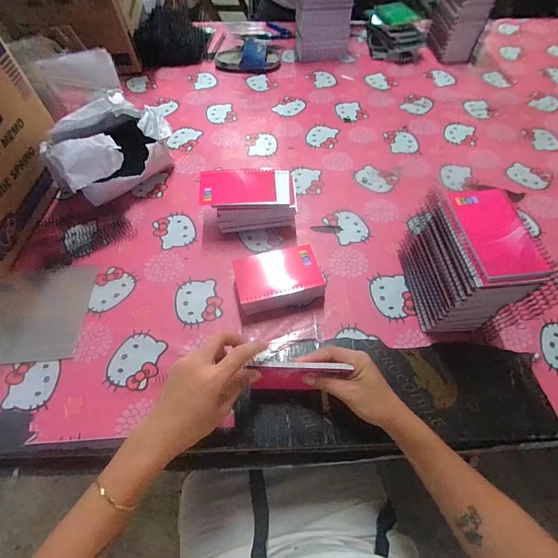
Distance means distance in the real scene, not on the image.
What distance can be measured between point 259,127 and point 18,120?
0.462 m

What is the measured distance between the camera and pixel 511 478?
4.344 feet

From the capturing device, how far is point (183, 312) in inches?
20.44

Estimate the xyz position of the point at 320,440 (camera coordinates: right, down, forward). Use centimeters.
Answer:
(5.5, 21.2, 42.8)

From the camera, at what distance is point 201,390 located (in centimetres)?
33.9

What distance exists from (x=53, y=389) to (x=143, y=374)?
12.6 cm

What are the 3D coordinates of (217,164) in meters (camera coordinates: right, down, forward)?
(-0.133, -0.248, 0.703)

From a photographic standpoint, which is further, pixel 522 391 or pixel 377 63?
pixel 377 63

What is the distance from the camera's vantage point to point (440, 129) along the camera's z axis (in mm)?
762

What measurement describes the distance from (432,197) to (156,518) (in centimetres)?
131.0

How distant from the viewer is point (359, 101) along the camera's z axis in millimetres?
832

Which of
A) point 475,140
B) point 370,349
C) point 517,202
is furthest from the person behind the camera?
point 475,140

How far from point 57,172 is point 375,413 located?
0.656 meters

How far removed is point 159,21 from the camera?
2.899 feet

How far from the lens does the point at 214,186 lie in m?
0.563

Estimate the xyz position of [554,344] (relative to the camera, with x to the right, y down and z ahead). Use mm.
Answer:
(417, 99, 492)

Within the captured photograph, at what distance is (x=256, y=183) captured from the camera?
56.6 cm

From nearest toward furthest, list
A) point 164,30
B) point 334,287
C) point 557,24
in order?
point 334,287 → point 164,30 → point 557,24

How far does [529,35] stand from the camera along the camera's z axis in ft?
3.291

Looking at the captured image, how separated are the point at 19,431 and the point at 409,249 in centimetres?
61.7

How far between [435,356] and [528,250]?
191 millimetres

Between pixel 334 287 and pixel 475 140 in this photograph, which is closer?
pixel 334 287

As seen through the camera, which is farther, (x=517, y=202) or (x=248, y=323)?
(x=517, y=202)
